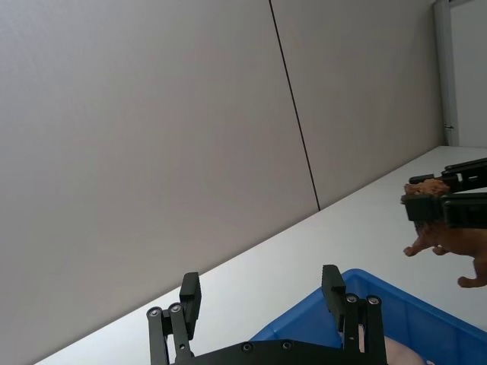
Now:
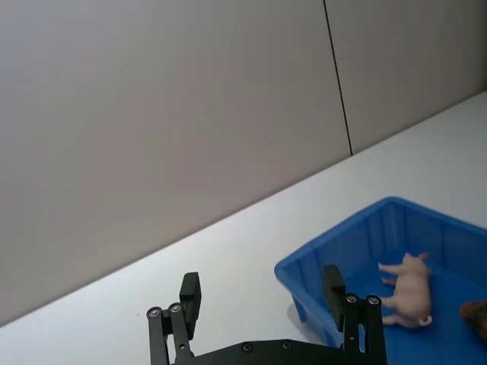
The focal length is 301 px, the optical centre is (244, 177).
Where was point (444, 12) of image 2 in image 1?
[396, 77]
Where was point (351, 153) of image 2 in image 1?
[319, 208]
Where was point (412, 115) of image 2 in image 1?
[375, 170]
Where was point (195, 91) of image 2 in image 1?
[157, 153]
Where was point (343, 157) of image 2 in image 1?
[311, 211]
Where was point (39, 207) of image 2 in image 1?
out of view
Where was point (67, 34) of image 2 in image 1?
[19, 99]
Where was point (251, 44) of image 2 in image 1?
[215, 106]
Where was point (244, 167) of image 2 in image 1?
[209, 228]
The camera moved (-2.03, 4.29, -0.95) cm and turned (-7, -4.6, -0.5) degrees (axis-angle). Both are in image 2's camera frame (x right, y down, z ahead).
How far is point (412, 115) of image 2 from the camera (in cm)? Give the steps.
Match in image 1: (375, 170)
Lens distortion: small
Without the rotation = (375, 170) rotated by (7, 4.6, 0.5) degrees = (407, 133)
Parallax in y = 133 - 115 = 18 px
Pixels from centre = 133 - 177 = -44 px
Depth = (focal length · move down - pixels from centre · move ahead) / parallax = (301 · 4.29 - (-44) · (-0.95)) / 18 = (1291.29 - 41.8) / 18 = 1249.49 / 18 = 69.4 cm
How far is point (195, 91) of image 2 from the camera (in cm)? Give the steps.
Match in image 1: (157, 153)
Lens distortion: small
Without the rotation = (157, 153) rotated by (7, 4.6, 0.5) degrees = (182, 116)
Parallax in y = 116 - 91 = 25 px
Pixels from centre = 116 - 177 = -61 px
Depth = (focal length · move down - pixels from centre · move ahead) / parallax = (301 · 4.29 - (-61) · (-0.95)) / 25 = (1291.29 - 57.95) / 25 = 1233.34 / 25 = 49.3 cm
